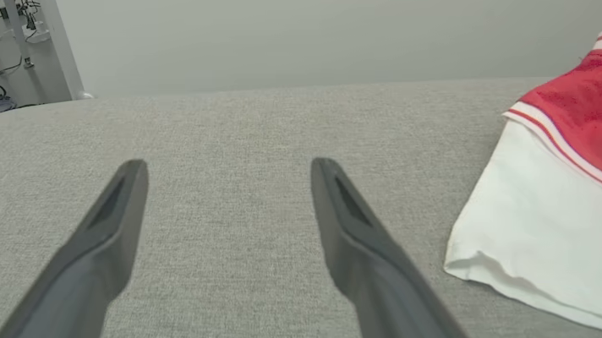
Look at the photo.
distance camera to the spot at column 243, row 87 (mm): 672
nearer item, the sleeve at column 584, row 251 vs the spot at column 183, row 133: sleeve at column 584, row 251
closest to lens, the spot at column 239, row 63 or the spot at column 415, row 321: spot at column 415, row 321
